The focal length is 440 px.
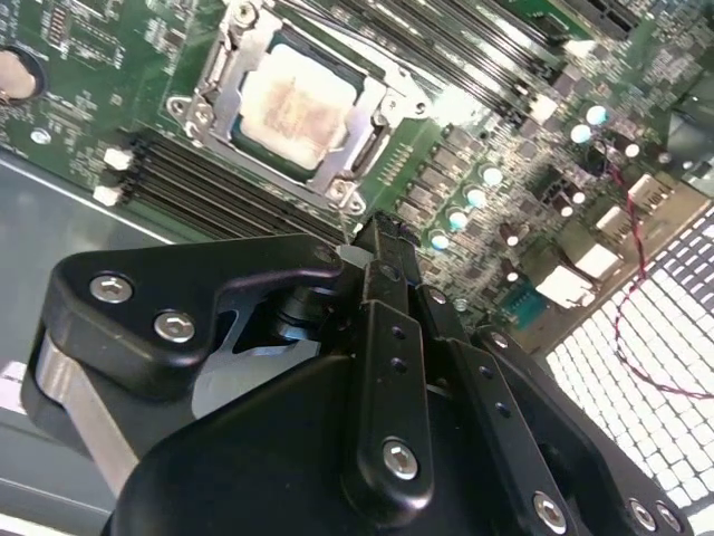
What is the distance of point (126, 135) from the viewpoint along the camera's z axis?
191 mm

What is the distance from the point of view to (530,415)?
0.10m

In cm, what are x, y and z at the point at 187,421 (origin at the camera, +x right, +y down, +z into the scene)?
(-2.6, 2.4, 6.8)

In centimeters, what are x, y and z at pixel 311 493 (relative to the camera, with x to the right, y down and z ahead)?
(-0.6, 3.0, 5.9)

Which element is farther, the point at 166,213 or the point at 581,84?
the point at 166,213

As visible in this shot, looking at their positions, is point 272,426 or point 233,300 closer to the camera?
point 272,426

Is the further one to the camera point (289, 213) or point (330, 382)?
point (289, 213)

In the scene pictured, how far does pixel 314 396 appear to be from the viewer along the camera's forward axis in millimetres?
75

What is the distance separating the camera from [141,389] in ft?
0.22

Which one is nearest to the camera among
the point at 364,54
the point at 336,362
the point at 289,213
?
the point at 336,362

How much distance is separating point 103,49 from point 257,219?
98 mm

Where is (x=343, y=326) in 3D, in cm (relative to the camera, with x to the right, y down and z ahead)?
(-0.3, 1.5, 10.9)

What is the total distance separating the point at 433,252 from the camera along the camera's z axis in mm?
235

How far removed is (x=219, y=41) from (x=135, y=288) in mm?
145

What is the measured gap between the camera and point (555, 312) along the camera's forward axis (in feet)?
0.75

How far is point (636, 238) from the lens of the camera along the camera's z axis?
185mm

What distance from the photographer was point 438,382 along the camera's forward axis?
0.10m

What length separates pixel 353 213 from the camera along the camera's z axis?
0.22 metres

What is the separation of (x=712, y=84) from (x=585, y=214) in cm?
7.1

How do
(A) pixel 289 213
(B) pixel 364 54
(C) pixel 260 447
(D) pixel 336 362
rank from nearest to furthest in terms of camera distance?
(C) pixel 260 447, (D) pixel 336 362, (B) pixel 364 54, (A) pixel 289 213

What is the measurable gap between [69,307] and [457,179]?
0.594 ft

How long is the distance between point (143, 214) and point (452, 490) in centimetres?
20.8

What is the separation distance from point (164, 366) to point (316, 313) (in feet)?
0.16
